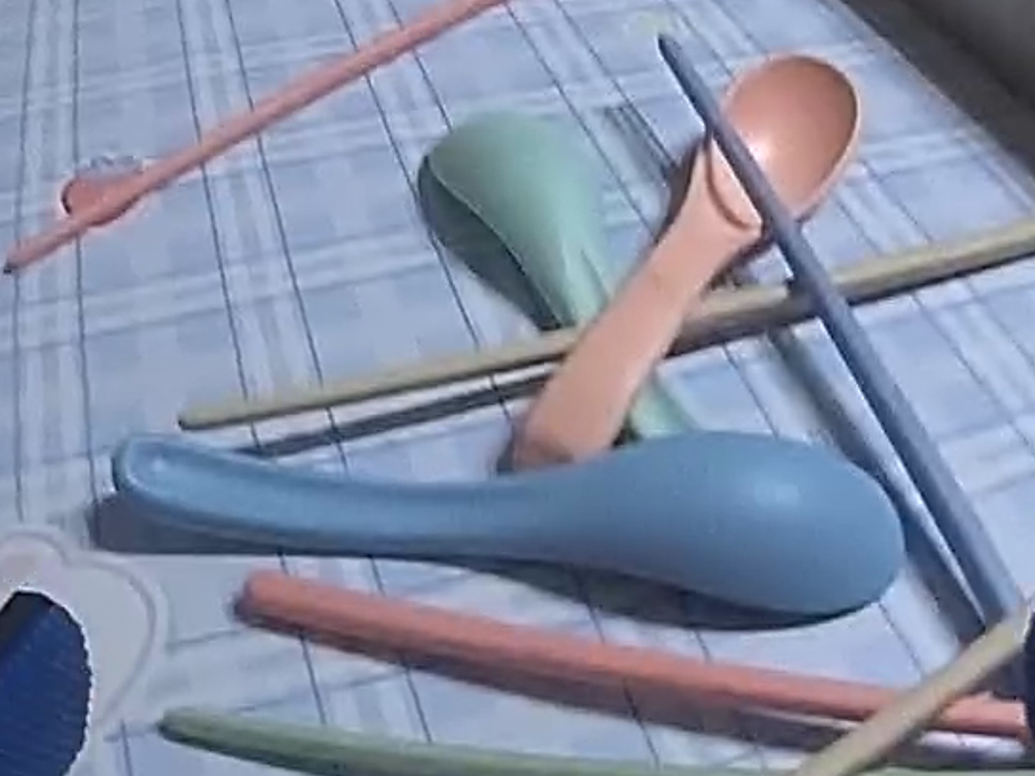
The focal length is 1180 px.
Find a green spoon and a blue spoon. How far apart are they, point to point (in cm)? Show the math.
Green spoon: at (512, 189), depth ~ 27.1 cm
Blue spoon: at (765, 523), depth ~ 20.2 cm
Gap in the image plane ~ 8.0 cm
Depth gap = 27.1 - 20.2 = 6.9 cm
Total distance = sqrt(gap in the image plane**2 + depth gap**2) = sqrt(8.0**2 + 6.9**2) = 10.6 cm
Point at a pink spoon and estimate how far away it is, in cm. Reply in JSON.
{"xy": [798, 111], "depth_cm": 29.8}
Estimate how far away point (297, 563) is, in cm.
21.1
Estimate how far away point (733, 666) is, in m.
0.19
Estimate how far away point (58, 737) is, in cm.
10.1
